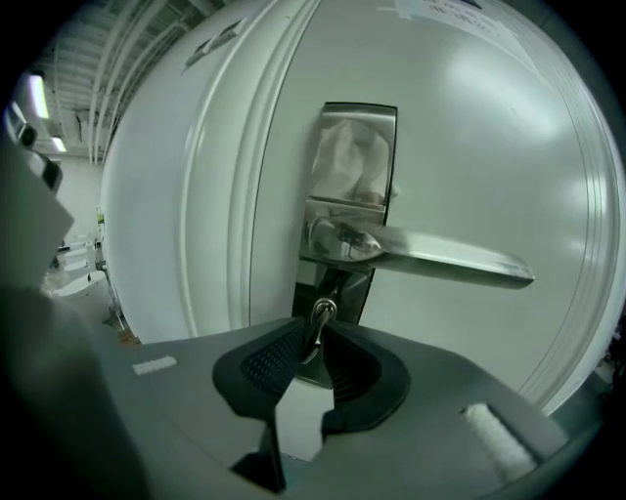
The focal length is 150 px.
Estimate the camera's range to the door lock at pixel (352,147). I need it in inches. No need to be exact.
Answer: The camera is 4 in from the door lock at pixel (352,147).
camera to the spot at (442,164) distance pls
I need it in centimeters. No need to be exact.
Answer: About 9 cm.
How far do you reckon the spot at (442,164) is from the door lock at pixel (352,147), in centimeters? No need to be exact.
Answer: Around 8 cm.
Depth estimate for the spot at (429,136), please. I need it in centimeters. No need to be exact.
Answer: It's 9 cm away.
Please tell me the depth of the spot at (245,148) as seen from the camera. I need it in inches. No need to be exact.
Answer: It's roughly 5 in from the lens.
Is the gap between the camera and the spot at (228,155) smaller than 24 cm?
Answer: Yes
